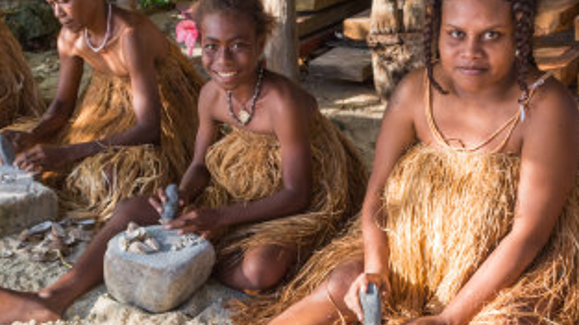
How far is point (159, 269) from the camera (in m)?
2.50
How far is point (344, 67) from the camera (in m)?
4.59
